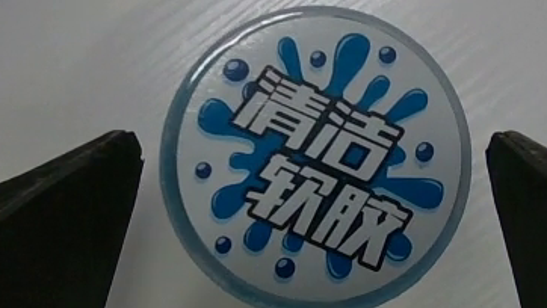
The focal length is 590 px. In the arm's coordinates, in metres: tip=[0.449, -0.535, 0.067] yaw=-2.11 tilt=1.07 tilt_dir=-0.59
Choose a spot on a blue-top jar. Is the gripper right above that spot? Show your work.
Blue-top jar: pixel (318, 213)
Where the gripper would land: (312, 142)
Error right in the picture ≈ -0.001 m
Error up in the picture ≈ -0.017 m
Picture right, in the arm's axes = (cos(yaw), sin(yaw)) = (cos(-2.11), sin(-2.11)) = (-0.513, -0.858)
Picture up, in the arm's axes = (-sin(yaw), cos(yaw)) = (0.858, -0.513)
Move = error right * picture right + error up * picture up = -0.001 * (-0.513, -0.858) + (-0.017) * (0.858, -0.513) = (-0.014, 0.010) m
New position = tip + move = (0.449, -0.535) + (-0.014, 0.010) = (0.435, -0.525) m
Length of the move = sqrt((-0.014)^2 + 0.010^2) = 0.017 m
Lined up (within 0.02 m)? 0.017 < 0.02, so yes
